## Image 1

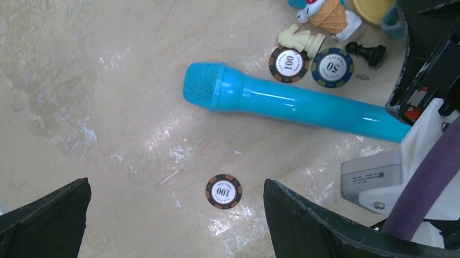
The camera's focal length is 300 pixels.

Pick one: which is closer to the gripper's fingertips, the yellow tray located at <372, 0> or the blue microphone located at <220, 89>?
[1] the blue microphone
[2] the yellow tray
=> [1]
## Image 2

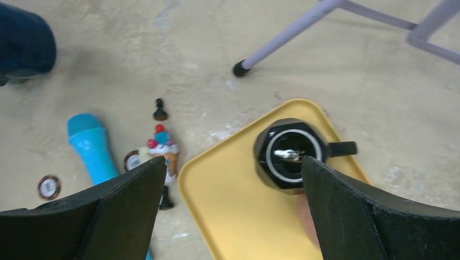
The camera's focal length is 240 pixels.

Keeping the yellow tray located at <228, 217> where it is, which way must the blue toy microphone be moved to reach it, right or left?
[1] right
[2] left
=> [1]
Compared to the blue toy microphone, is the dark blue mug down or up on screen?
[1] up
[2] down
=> [1]
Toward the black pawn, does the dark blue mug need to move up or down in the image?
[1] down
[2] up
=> [1]
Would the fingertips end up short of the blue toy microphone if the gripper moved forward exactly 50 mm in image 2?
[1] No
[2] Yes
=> [2]
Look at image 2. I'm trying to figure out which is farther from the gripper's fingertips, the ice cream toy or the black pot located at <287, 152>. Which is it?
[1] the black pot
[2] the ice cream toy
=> [2]
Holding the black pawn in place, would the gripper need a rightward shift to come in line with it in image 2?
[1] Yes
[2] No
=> [2]
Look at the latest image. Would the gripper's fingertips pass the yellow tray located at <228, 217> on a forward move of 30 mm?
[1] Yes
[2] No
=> [2]
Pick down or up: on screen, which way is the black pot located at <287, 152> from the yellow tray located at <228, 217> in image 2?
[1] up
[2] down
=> [1]
